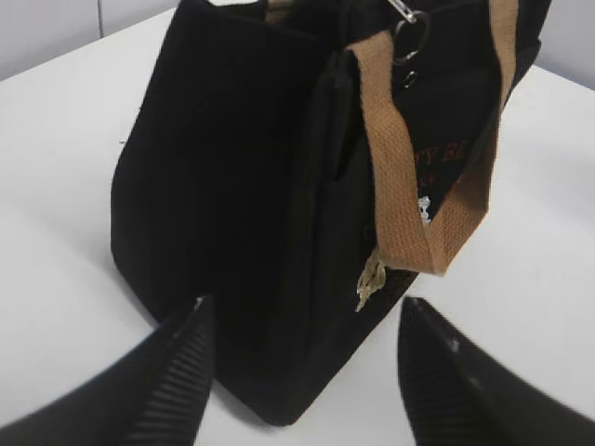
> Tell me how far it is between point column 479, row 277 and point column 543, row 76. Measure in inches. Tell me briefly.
Somewhere around 11.4 in.
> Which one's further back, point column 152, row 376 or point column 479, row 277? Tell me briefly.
Looks like point column 479, row 277.
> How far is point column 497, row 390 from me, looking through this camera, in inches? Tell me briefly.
Estimated at 2.9 in.
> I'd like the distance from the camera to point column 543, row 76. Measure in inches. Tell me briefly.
Depth: 18.2 in.
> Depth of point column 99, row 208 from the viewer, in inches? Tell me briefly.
Roughly 9.6 in from the viewpoint.
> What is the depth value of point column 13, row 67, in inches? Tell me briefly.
Close to 14.1 in.
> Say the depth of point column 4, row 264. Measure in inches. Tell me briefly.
Point column 4, row 264 sits about 8.2 in away.
